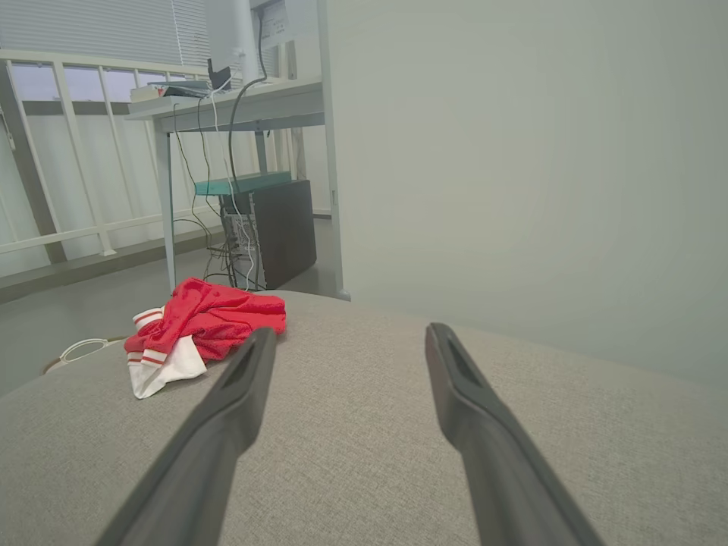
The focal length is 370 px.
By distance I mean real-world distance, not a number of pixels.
* **point-to-point distance point (51, 289)–point (652, 137):** 2.61 metres
* **point (49, 291) depth (from camera):** 1.96 metres
* **point (51, 289) depth value:** 2.00 metres
* **real distance point (49, 291) to point (91, 23):** 1.51 metres
* **depth reading for point (652, 137):** 0.57 metres
* **point (91, 23) camera range:** 2.07 metres
* **depth to point (14, 44):** 1.82 metres
